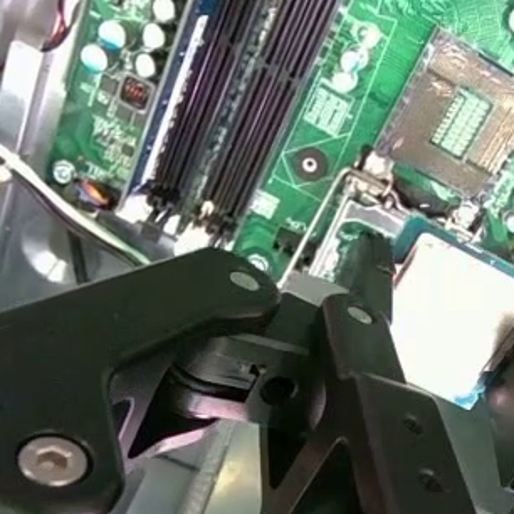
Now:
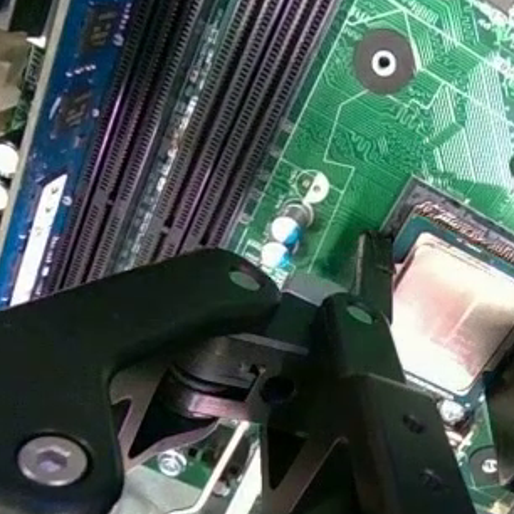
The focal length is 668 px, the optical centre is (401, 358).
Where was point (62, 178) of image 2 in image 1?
[205, 19]
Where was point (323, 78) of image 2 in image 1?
out of view
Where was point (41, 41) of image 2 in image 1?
out of view
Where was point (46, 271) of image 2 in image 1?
[184, 95]
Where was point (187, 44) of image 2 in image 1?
out of view
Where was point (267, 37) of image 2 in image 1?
out of view
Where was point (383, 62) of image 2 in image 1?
out of view
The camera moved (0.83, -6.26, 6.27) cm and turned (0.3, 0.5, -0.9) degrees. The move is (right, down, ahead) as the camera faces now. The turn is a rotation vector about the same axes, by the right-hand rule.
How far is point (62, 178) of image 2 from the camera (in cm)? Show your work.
In image 1: (205, 19)
Lens distortion: small
Without the rotation = (205, 19) rotated by (-0.3, -0.5, 0.9) degrees = (205, 19)
Disparity in y = 19 - 178 = -159 px
Pixels from centre = 19 - 358 = -339 px
Depth = (focal length × move down - pixels from centre × move ahead) / disparity = (668 × (-6.26) - (-339) × 6.27) / (-159) = (-4181.68 - (-2125.53)) / (-159) = -2056.15 / (-159) = 12.9 cm
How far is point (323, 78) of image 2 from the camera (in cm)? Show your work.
In image 1: out of view, so can't triangulate
Depth by eye ≈ 13.2 cm
